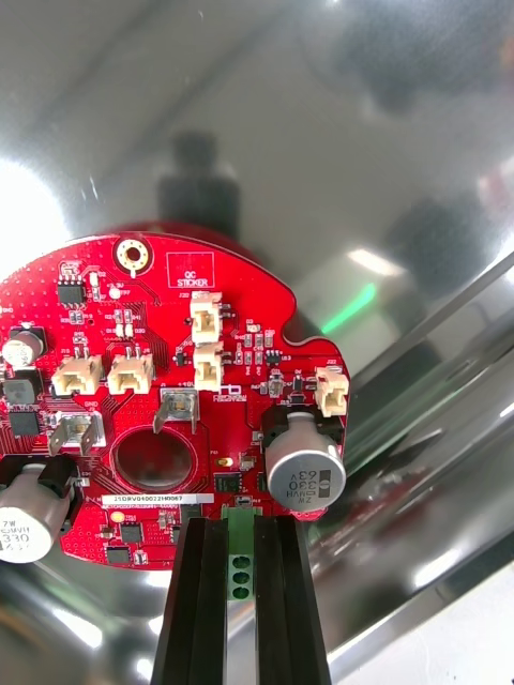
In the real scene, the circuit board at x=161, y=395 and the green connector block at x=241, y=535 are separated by 1.5 in, point to point.
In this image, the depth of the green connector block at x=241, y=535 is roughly 3.8 in.
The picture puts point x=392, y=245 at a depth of 4.4 in.
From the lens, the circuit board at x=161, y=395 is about 3.9 in away.
